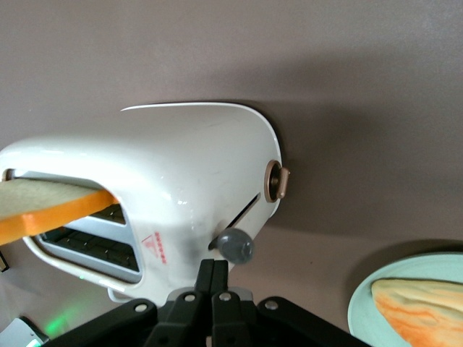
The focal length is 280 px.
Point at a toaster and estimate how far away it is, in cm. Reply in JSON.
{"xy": [192, 170], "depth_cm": 16.9}
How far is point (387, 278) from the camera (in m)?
0.279
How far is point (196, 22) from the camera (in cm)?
27.7
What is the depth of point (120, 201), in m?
0.173
